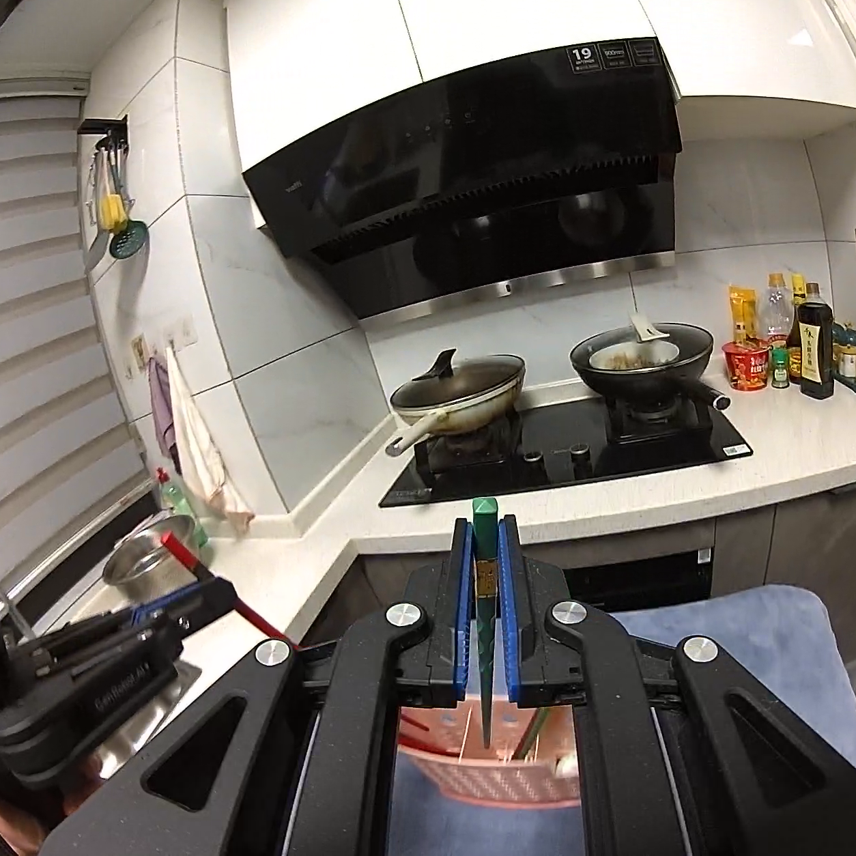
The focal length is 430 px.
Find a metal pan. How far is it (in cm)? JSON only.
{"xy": [455, 398], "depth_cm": 87.1}
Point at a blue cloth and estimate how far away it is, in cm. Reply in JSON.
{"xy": [777, 629], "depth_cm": 39.2}
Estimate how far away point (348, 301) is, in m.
1.09
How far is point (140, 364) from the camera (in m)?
0.75
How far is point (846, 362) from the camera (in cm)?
77.8
